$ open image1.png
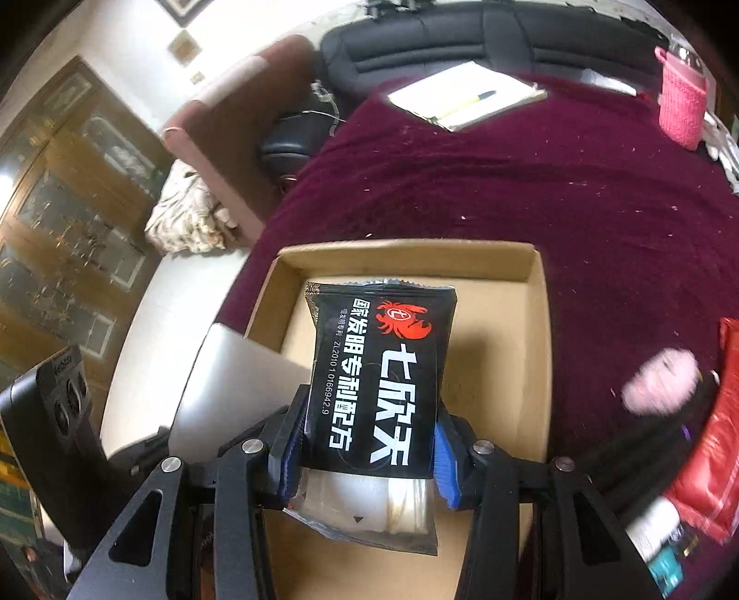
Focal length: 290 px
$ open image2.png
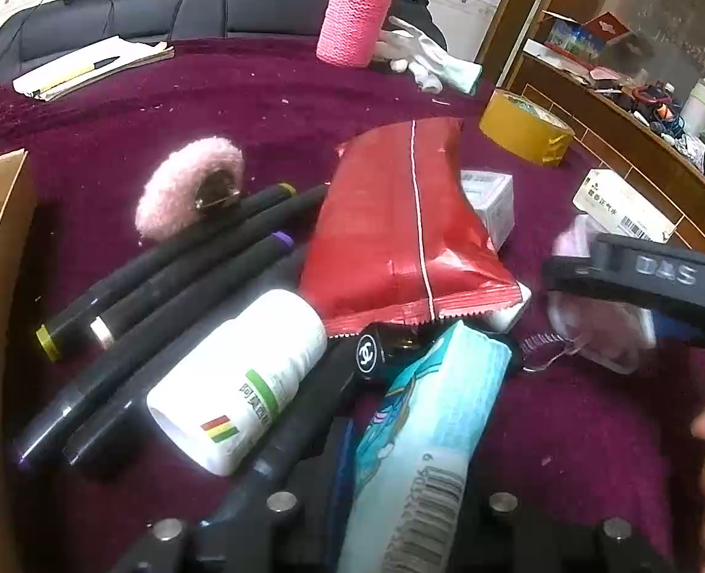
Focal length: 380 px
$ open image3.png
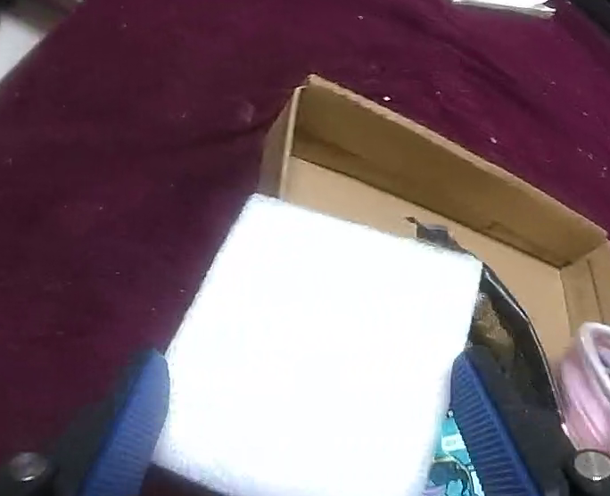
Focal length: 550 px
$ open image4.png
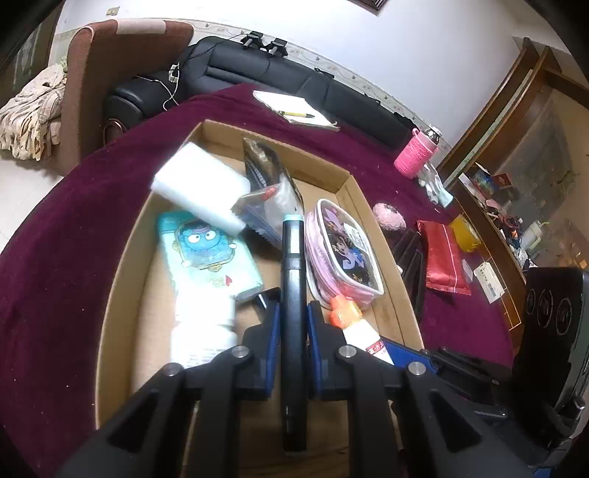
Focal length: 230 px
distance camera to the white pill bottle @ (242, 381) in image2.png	0.10 metres
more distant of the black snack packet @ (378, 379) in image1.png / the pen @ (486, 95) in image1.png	the pen
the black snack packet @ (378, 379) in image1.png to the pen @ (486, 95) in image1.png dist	0.42 metres
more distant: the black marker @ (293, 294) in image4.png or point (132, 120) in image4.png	point (132, 120) in image4.png
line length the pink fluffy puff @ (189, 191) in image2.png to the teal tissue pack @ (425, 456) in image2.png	0.14 metres
